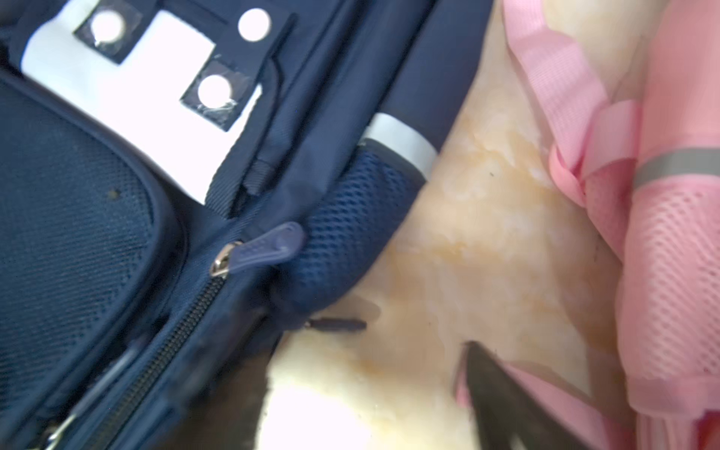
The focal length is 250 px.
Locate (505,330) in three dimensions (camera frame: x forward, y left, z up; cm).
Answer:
(13.2, -7.6, -5.2)

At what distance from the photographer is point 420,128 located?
109mm

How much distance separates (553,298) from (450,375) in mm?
67

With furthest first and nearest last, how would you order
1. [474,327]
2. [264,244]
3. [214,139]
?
1. [474,327]
2. [214,139]
3. [264,244]

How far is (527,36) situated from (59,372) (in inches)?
10.88

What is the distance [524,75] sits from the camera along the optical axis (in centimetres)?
16.0

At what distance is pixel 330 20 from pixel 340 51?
0.043ft

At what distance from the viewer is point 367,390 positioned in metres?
0.129

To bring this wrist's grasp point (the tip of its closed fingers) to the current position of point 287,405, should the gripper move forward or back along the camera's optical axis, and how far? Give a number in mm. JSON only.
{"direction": "forward", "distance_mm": 34}

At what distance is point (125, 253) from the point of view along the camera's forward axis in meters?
0.098

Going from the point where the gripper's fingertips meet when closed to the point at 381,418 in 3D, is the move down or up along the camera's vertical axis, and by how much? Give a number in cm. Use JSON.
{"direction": "down", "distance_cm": 4.0}

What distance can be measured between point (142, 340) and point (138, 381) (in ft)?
0.043

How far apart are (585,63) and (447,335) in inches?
6.37

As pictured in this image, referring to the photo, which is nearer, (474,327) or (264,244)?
(264,244)

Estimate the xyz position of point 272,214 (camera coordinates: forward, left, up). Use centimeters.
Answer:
(10.3, 3.5, 0.4)

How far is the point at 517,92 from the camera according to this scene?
158 millimetres

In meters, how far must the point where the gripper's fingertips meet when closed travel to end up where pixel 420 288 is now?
0.056

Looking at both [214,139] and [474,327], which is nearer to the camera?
[214,139]

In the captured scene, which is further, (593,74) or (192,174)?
(593,74)

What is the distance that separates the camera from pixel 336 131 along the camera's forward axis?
108mm

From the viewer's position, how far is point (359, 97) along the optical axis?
0.111 metres

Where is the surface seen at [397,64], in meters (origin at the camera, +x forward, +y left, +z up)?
(0.117, -0.018, 0.069)

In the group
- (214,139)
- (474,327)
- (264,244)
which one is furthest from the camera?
(474,327)

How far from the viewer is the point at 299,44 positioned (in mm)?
119

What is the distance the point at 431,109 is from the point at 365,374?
124 millimetres

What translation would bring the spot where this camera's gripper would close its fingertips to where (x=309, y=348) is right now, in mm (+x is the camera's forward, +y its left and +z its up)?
(39, 27, -11)

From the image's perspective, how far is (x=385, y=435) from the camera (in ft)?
0.408
